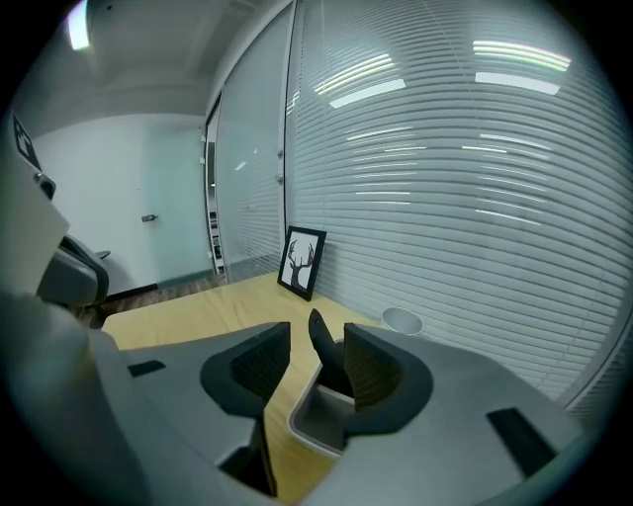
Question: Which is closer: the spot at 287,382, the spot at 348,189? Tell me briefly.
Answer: The spot at 287,382, I think.

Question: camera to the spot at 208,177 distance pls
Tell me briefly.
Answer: Estimated at 70 inches.

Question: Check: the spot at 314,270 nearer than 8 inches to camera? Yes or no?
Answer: no

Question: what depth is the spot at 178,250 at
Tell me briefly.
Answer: Close to 62 inches.

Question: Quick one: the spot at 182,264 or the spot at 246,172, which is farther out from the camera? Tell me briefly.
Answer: That would be the spot at 182,264.

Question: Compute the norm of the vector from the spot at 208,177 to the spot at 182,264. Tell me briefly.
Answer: 51 inches or so.

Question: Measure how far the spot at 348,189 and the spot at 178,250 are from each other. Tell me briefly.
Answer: Looks like 90 inches.

